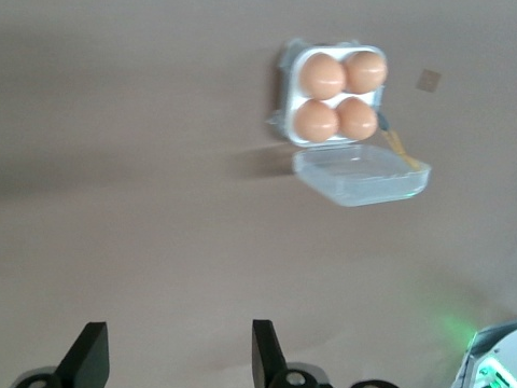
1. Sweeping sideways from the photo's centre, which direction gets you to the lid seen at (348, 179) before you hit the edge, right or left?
Right
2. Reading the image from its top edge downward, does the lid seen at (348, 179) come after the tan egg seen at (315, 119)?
Yes
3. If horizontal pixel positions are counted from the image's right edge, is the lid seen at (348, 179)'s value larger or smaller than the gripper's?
Smaller
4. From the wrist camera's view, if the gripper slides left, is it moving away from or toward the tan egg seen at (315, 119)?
Away from
